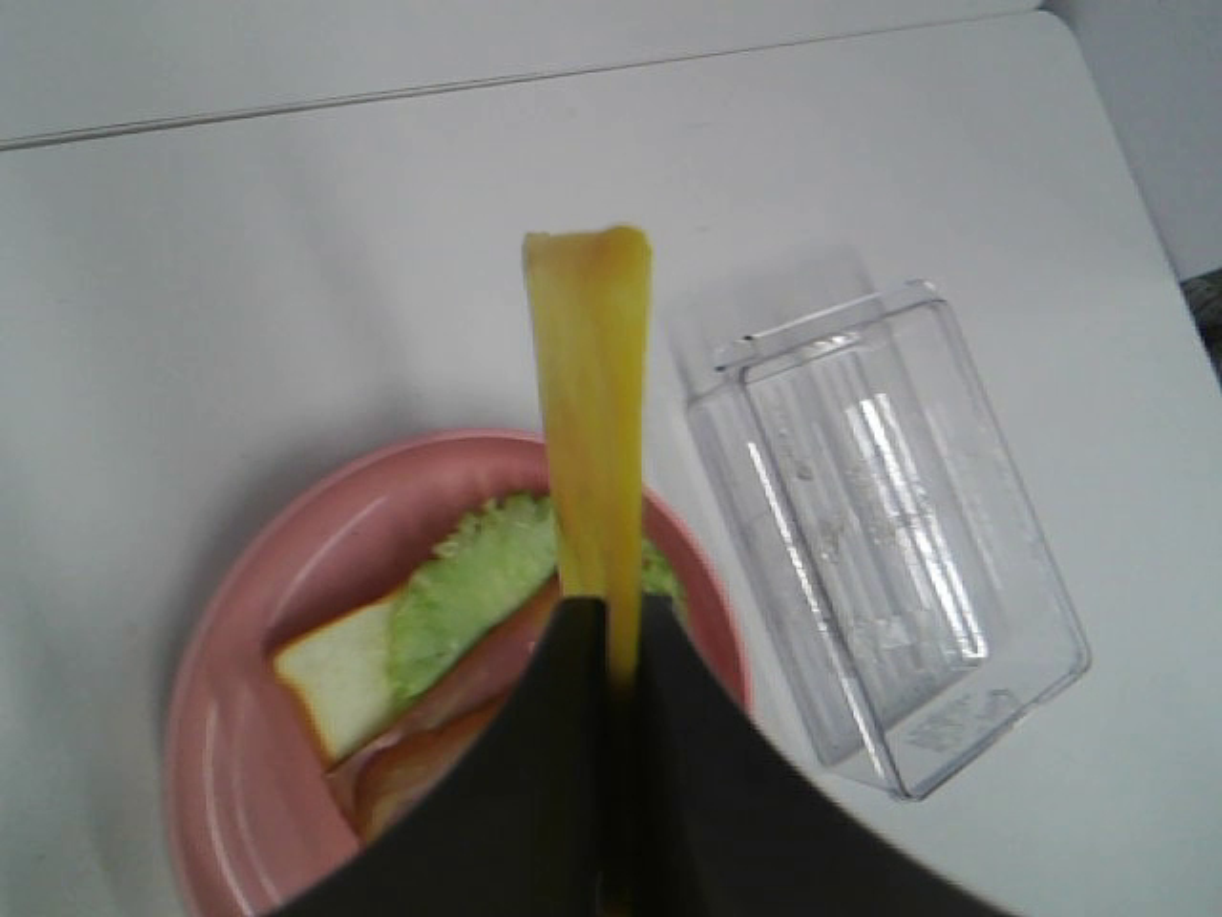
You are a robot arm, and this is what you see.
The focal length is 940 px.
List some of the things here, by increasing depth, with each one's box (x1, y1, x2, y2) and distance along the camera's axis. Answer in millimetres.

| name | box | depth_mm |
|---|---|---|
| pink bowl | [166, 430, 747, 917] | 304 |
| bread slice | [273, 592, 397, 768] | 306 |
| clear plastic container | [682, 283, 1088, 799] | 462 |

